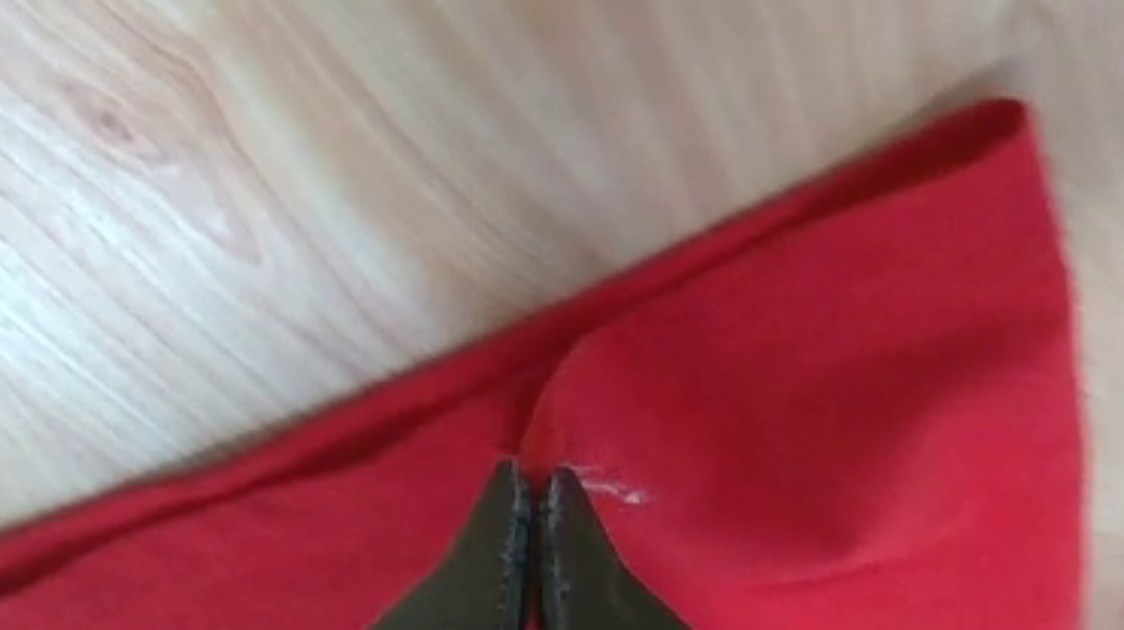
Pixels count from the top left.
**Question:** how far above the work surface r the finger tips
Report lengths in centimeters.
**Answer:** Around 3.8 cm.

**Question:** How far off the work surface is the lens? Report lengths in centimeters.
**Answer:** Around 14.0 cm.

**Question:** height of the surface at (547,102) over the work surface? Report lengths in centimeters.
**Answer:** Around 0.0 cm.

